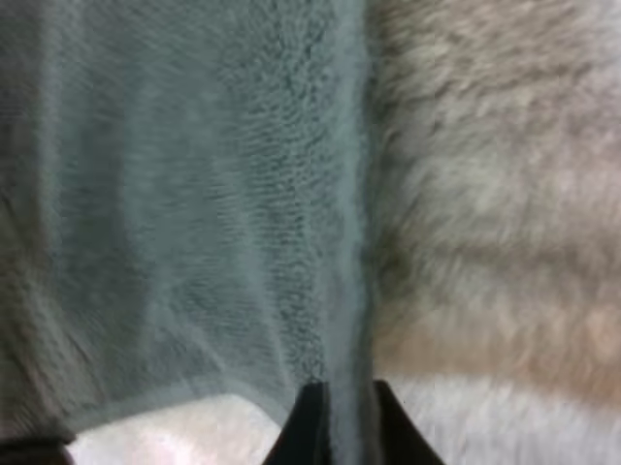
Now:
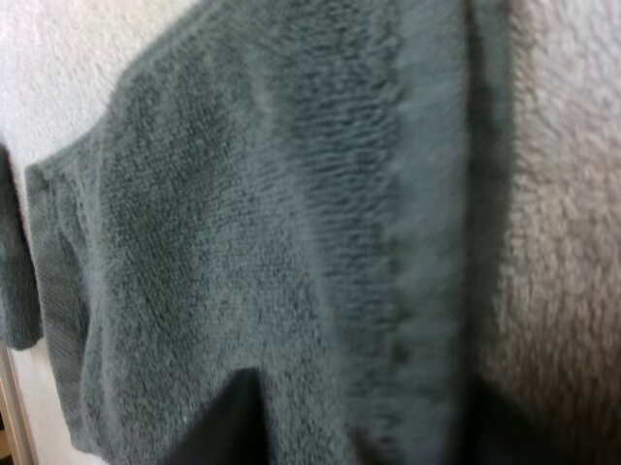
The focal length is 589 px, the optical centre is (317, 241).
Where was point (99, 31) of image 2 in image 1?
out of view
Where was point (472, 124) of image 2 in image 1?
moved
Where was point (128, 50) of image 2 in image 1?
out of view
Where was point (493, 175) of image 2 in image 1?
moved
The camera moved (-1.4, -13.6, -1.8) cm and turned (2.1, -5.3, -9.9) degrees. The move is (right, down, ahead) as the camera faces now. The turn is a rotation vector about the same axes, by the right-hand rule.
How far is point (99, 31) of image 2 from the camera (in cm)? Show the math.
Same point in image 1: out of view, so can't triangulate
Depth ≈ 17.8 cm
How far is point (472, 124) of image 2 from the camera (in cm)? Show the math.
Same point in image 1: it moved, so can't triangulate
Depth ≈ 8.4 cm
